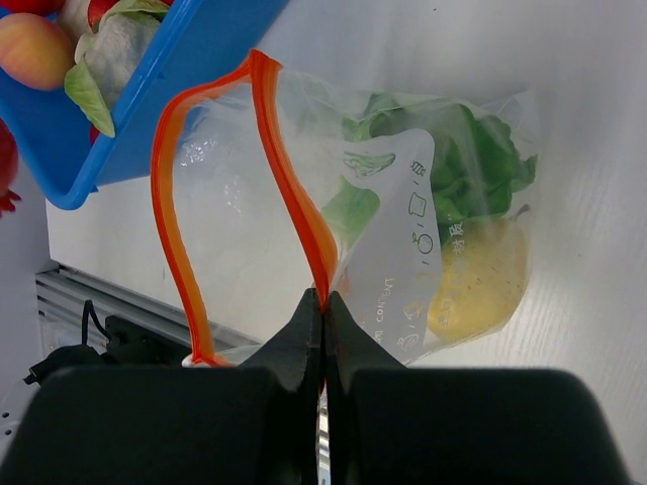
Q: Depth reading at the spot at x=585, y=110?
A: roughly 11.0 inches
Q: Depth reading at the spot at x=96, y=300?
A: roughly 24.5 inches
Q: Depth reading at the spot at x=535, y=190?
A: roughly 12.0 inches
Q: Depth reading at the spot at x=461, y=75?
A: roughly 12.4 inches
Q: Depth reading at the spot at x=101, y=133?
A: roughly 13.6 inches
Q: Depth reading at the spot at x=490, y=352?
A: roughly 13.6 inches
